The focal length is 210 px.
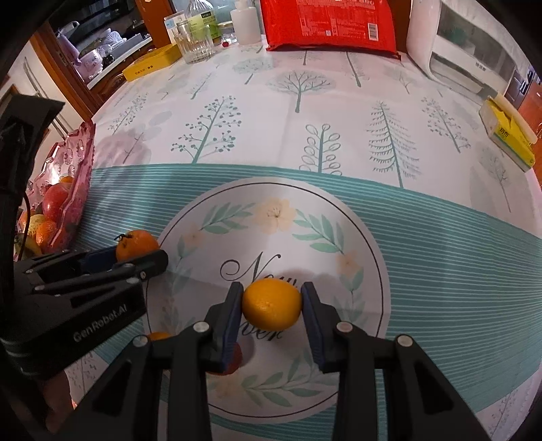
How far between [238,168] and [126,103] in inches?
15.06

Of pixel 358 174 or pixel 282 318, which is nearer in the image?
pixel 282 318

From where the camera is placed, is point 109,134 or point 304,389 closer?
point 304,389

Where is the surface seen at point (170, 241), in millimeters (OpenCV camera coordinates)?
(-89, 7, 168)

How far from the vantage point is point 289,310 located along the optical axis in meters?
0.103

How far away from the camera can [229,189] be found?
0.179m

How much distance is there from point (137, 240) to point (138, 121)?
253 mm

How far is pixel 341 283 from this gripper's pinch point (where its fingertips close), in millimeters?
50

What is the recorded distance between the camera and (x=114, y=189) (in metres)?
0.204

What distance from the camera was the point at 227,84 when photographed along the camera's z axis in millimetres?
255

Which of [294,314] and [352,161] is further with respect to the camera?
[352,161]

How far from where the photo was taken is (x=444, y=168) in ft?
0.541

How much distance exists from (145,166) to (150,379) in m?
0.233

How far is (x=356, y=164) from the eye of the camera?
175 mm

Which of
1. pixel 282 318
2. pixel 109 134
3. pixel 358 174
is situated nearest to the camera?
pixel 282 318

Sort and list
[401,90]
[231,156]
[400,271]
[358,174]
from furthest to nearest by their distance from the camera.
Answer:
1. [401,90]
2. [231,156]
3. [358,174]
4. [400,271]

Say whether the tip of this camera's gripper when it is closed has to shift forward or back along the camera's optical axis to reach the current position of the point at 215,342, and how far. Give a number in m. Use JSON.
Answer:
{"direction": "back", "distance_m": 0.057}

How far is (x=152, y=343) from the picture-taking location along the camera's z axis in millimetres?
68

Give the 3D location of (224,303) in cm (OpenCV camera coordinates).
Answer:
(-2.4, 3.5, 9.6)

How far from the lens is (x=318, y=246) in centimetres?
15.2

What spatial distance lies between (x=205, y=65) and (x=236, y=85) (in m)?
0.163

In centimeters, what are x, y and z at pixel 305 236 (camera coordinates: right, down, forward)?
(2.6, 0.3, 15.6)

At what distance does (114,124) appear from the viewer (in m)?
0.277

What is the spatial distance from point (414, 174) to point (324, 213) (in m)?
0.110

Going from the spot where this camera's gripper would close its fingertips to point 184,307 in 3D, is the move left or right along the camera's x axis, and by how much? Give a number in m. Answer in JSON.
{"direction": "left", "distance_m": 0.070}

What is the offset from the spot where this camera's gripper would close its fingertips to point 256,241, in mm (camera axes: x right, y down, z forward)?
(-12, -31, 30)

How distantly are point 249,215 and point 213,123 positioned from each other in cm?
14.0
